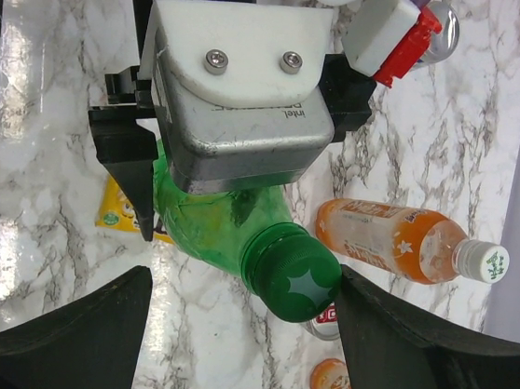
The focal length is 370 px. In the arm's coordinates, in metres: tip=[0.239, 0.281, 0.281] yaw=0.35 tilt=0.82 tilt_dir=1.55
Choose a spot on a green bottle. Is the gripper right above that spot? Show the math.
Green bottle: at (240, 232)
Going straight down, the gripper lands at: (240, 273)
Gap right in the picture ≈ 0.000 m
Gap up in the picture ≈ 0.017 m
Picture right, in the arm's axes = (cos(yaw), sin(yaw)) = (cos(0.35), sin(0.35)) = (0.939, 0.343)
Picture up, in the arm's axes = (-sin(yaw), cos(yaw)) = (-0.343, 0.939)
Move = gap right * picture right + gap up * picture up = 0.000 * (0.939, 0.343) + 0.017 * (-0.343, 0.939) = (-0.006, 0.016) m
New position = tip + move = (0.239, 0.281) + (-0.006, 0.016) = (0.233, 0.297) m
Length of the move = sqrt((-0.006)^2 + 0.016^2) = 0.017 m
Lined up (within 0.02 m)? 0.017 < 0.02, so yes
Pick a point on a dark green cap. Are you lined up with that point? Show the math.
Dark green cap: at (288, 269)
Going straight down, the gripper lands at: (240, 273)
Gap right in the picture ≈ 0.006 m
Gap up in the picture ≈ 0.007 m
Picture right, in the arm's axes = (cos(yaw), sin(yaw)) = (cos(0.35), sin(0.35)) = (0.939, 0.343)
Picture up, in the arm's axes = (-sin(yaw), cos(yaw)) = (-0.343, 0.939)
Move = gap right * picture right + gap up * picture up = 0.006 * (0.939, 0.343) + 0.007 * (-0.343, 0.939) = (0.003, 0.009) m
New position = tip + move = (0.239, 0.281) + (0.003, 0.009) = (0.242, 0.290) m
Length of the move = sqrt(0.003^2 + 0.009^2) = 0.009 m
Lined up (within 0.02 m)? 0.009 < 0.02, so yes
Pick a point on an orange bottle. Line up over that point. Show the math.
Orange bottle: at (417, 244)
Going straight down, the gripper lands at: (240, 273)
Gap right in the picture ≈ 0.186 m
Gap up in the picture ≈ -0.017 m, ignoring height (the point only appears above the landing spot because of the viewpoint)
Picture right, in the arm's axes = (cos(yaw), sin(yaw)) = (cos(0.35), sin(0.35)) = (0.939, 0.343)
Picture up, in the arm's axes = (-sin(yaw), cos(yaw)) = (-0.343, 0.939)
Move = gap right * picture right + gap up * picture up = 0.186 * (0.939, 0.343) + (-0.017) * (-0.343, 0.939) = (0.180, 0.048) m
New position = tip + move = (0.239, 0.281) + (0.180, 0.048) = (0.419, 0.329) m
Length of the move = sqrt(0.180^2 + 0.048^2) = 0.186 m
Lined up already (within 0.02 m)? 0.186 >= 0.02, so no
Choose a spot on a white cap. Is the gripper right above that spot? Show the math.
White cap: at (481, 261)
Going straight down, the gripper lands at: (240, 273)
Gap right in the picture ≈ 0.198 m
Gap up in the picture ≈ -0.022 m, ignoring height (the point only appears above the landing spot because of the viewpoint)
Picture right, in the arm's axes = (cos(yaw), sin(yaw)) = (cos(0.35), sin(0.35)) = (0.939, 0.343)
Picture up, in the arm's axes = (-sin(yaw), cos(yaw)) = (-0.343, 0.939)
Move = gap right * picture right + gap up * picture up = 0.198 * (0.939, 0.343) + (-0.022) * (-0.343, 0.939) = (0.193, 0.047) m
New position = tip + move = (0.239, 0.281) + (0.193, 0.047) = (0.432, 0.328) m
Length of the move = sqrt(0.193^2 + 0.047^2) = 0.199 m
Lined up (within 0.02 m)? 0.199 >= 0.02, so no
